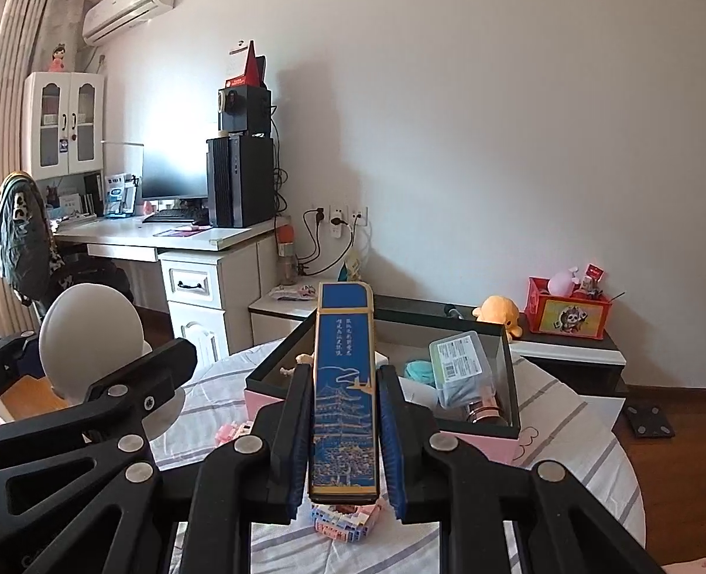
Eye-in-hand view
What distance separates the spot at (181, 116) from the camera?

1650 mm

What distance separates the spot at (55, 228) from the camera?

1522 mm

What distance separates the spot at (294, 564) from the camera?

207 mm

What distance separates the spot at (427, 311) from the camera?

1415 mm

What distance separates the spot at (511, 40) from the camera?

1135 mm

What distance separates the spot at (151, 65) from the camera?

1612 mm

